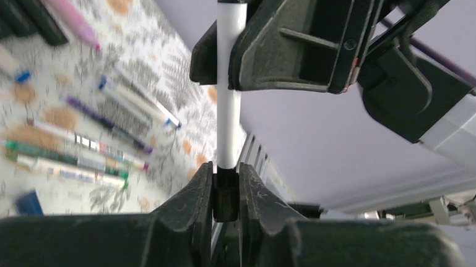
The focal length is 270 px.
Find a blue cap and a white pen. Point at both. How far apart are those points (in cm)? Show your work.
Blue cap: pixel (26, 203), depth ≈ 21.3 cm
White pen: pixel (169, 117), depth ≈ 40.4 cm
Gap across the image ≈ 11.0 cm
Depth gap = 40.4 - 21.3 = 19.1 cm
Straight-line distance = √(gap across the image² + depth gap²) = √(11.0² + 19.1²) = 22.0 cm
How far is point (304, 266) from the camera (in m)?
0.031
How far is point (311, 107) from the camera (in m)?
0.586
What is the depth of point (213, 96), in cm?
55.6
